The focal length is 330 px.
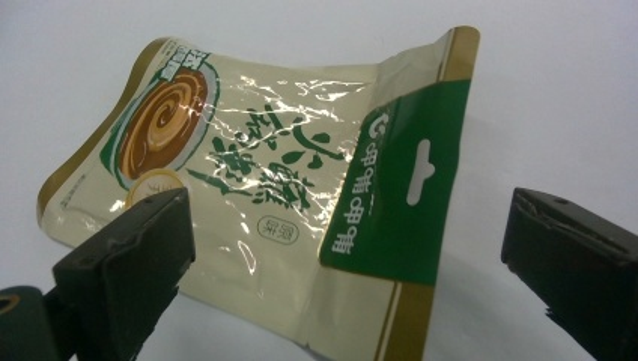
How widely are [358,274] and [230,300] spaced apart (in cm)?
5.5

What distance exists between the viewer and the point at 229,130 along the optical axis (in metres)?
0.15

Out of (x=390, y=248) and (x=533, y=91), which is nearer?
(x=390, y=248)

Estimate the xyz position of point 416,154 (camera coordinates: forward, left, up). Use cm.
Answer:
(11.4, -3.4, 0.9)

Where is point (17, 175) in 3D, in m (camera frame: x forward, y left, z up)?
(0.170, 0.158, 0.003)

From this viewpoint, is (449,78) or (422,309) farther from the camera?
(449,78)

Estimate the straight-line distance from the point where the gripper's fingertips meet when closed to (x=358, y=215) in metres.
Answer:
0.01

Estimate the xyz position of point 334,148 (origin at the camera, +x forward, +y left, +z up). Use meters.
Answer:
(0.148, -0.007, 0.014)

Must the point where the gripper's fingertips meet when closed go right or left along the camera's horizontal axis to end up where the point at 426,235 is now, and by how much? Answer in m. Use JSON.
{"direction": "right", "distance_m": 0.023}

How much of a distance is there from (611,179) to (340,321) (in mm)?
126

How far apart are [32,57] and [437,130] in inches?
10.17

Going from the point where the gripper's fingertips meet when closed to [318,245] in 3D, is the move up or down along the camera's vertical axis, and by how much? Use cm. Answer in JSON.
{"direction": "down", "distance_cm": 2.0}

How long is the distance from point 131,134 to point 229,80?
0.05m

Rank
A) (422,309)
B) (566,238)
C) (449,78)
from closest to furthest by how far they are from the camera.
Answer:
(566,238), (422,309), (449,78)

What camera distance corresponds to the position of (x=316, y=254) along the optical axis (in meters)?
0.13

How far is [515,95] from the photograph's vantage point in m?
0.16

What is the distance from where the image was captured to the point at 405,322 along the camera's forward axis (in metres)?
0.09

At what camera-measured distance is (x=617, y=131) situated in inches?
5.63

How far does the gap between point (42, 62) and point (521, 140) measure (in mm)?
284

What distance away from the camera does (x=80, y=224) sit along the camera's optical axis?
14.3 centimetres

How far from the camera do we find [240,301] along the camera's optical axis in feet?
0.42

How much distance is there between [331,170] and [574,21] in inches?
6.18

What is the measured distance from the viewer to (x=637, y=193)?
13.1cm

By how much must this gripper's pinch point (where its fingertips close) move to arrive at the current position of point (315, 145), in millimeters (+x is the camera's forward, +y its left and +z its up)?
(37, 10, 22)

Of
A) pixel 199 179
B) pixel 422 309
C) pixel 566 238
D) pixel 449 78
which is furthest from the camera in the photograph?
pixel 199 179

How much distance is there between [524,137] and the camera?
0.15 m

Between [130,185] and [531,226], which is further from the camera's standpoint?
[130,185]
